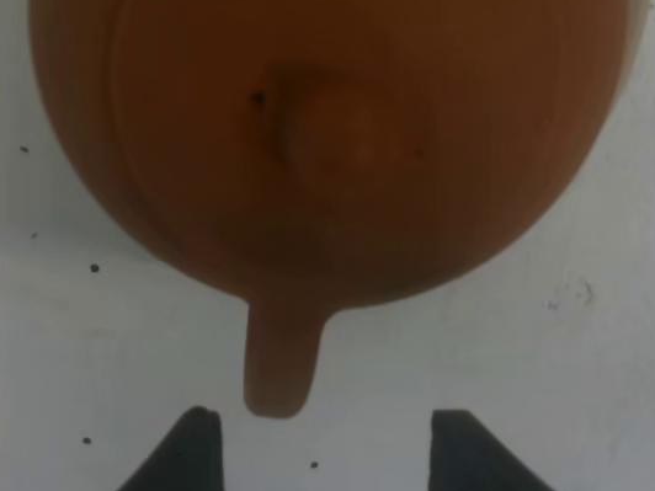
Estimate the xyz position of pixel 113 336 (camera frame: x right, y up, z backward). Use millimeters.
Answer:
(-58, -25, -201)

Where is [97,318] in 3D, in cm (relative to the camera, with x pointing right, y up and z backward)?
(-6.1, -1.9, -19.7)

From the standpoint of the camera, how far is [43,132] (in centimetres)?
16.7

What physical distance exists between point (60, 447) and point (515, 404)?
0.440 ft

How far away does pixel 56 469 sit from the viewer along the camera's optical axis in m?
0.23

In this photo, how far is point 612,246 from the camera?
18.2 cm

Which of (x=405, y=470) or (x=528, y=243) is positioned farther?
(x=405, y=470)

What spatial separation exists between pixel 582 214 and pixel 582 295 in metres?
0.02

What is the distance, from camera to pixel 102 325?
7.82 inches

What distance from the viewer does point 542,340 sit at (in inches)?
7.81

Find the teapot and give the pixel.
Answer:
(318, 131)

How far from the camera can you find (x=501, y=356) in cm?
20.2

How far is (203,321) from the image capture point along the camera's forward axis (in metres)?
0.20

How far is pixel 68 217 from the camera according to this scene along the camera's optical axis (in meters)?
0.18

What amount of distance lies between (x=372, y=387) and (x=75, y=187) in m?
0.10

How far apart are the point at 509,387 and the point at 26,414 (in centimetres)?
13.8
